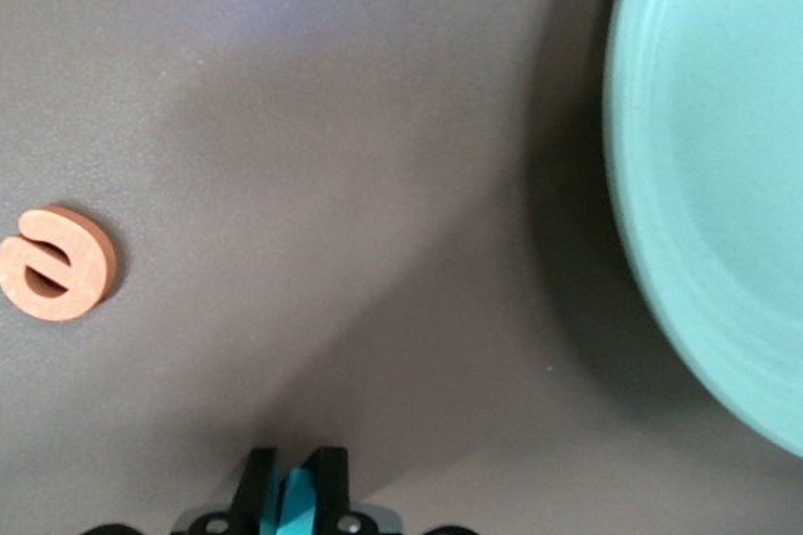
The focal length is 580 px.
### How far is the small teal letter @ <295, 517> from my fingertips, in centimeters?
Roughly 1.4cm.

